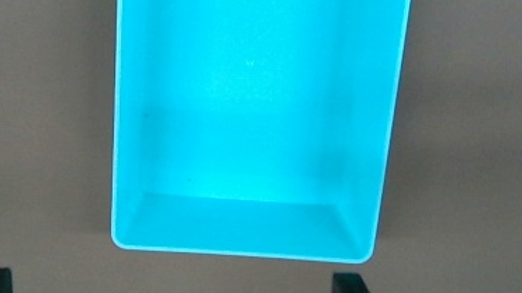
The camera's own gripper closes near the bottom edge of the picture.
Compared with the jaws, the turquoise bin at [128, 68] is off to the left.
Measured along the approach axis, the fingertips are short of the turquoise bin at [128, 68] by 13 inches.
